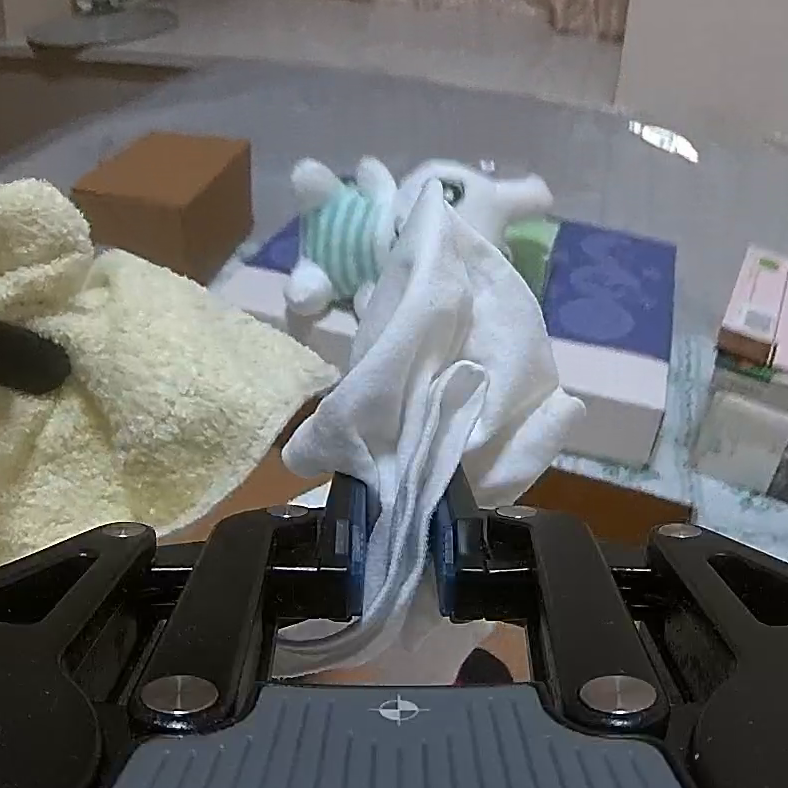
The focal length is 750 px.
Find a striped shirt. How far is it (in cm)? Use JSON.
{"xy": [340, 233], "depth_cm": 54.8}
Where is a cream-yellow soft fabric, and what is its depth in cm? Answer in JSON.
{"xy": [179, 391], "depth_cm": 21.3}
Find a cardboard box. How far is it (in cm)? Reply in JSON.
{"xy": [174, 201], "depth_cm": 63.3}
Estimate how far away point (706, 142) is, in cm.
113.0
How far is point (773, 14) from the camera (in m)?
1.10
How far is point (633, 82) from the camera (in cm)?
125.6
